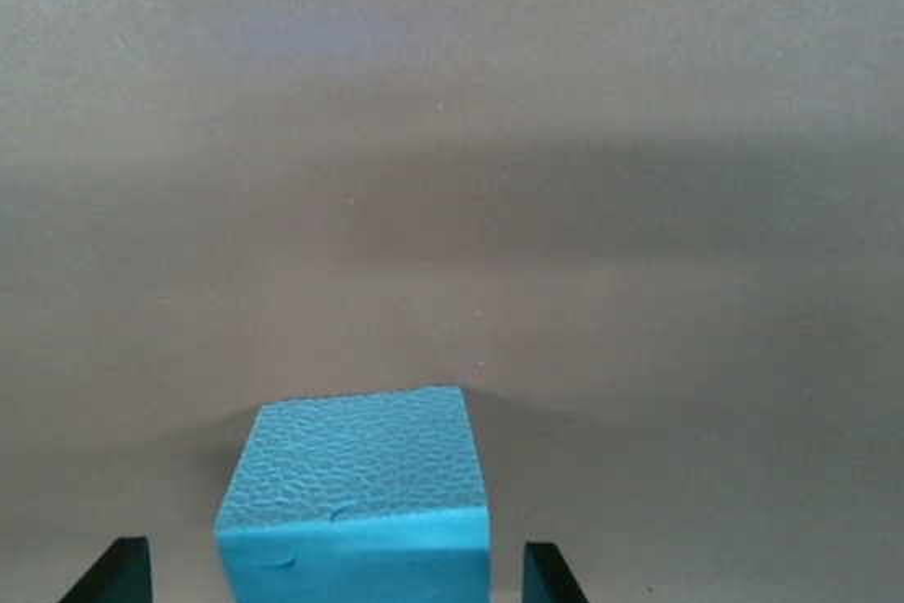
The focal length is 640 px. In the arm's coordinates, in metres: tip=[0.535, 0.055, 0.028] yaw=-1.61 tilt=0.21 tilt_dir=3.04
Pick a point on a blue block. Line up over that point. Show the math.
Blue block: at (352, 523)
Where the gripper would land: (342, 556)
Offset right in the picture ≈ 0.005 m
Offset up in the picture ≈ 0.027 m
Picture right, in the arm's axes = (cos(yaw), sin(yaw)) = (cos(-1.61), sin(-1.61)) = (-0.039, -0.999)
Picture up, in the arm's axes = (-sin(yaw), cos(yaw)) = (0.999, -0.039)
Move = offset right * picture right + offset up * picture up = 0.005 * (-0.039, -0.999) + 0.027 * (0.999, -0.039) = (0.027, -0.006) m
Target = tip + move = (0.535, 0.055) + (0.027, -0.006) = (0.562, 0.049) m
Distance to move = sqrt(0.027^2 + (-0.006)^2) = 0.028 m
Lined up to begin with (within 0.02 m)? 0.028 >= 0.02, so no
